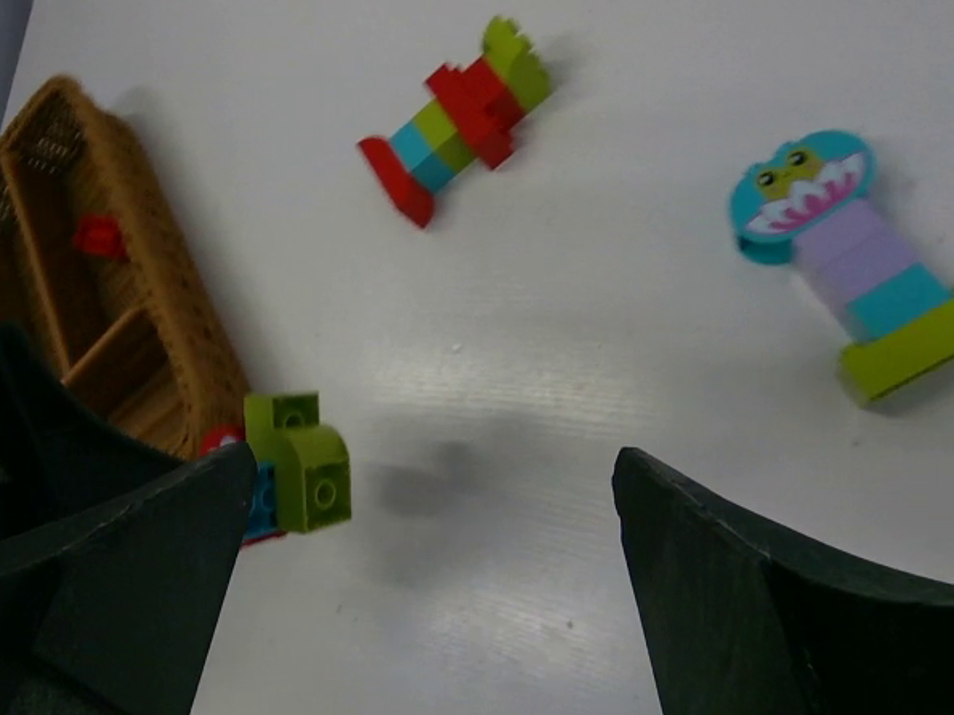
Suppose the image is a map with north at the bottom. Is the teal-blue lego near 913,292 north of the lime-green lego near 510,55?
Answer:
yes
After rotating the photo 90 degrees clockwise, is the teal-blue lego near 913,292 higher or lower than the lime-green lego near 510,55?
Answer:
lower
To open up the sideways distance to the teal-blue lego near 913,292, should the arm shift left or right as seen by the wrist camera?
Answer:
left
